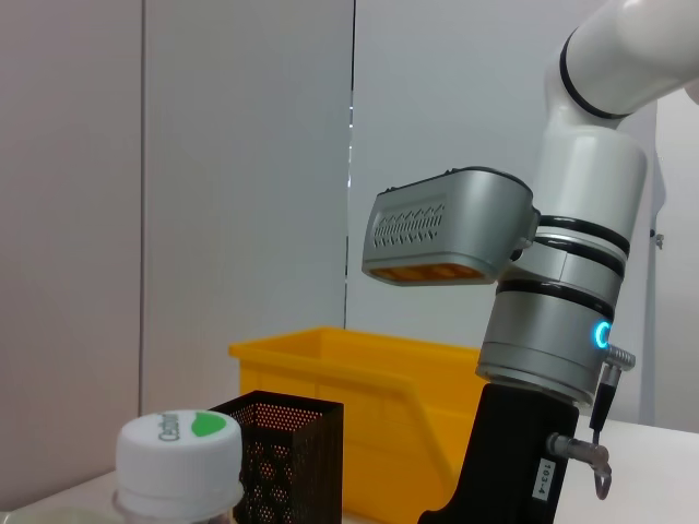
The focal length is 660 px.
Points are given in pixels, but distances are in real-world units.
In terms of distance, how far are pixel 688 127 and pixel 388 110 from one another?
49.47 inches

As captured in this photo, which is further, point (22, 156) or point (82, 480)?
point (82, 480)

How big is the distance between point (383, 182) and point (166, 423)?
2.620ft

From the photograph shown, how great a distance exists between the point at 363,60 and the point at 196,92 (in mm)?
353

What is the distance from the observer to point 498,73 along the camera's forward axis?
2.895ft

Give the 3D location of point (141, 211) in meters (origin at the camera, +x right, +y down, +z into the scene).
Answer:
(-0.188, -0.051, 0.625)

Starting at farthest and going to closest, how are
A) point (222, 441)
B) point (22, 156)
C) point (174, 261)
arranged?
1. point (174, 261)
2. point (22, 156)
3. point (222, 441)

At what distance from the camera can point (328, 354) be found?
68.0cm

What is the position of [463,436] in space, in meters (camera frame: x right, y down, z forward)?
(0.108, 0.153, 0.597)

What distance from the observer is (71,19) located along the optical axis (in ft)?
1.804

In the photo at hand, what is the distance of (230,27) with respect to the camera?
0.724m

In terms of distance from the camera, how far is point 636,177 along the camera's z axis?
0.345 meters

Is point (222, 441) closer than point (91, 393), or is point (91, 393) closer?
point (222, 441)

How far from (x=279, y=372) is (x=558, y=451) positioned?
0.287m

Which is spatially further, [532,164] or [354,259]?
[354,259]

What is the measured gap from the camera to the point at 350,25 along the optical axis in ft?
3.133

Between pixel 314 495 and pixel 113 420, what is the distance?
0.277m

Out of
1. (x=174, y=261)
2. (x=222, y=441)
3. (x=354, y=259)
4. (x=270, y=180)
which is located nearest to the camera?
(x=222, y=441)

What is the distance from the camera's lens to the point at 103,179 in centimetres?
58.5

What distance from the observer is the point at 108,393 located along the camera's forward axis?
1.981ft

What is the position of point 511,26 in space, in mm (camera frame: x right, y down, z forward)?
(220, -311, 873)

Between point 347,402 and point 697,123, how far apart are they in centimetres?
169.0

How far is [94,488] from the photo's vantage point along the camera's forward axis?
1.867 ft
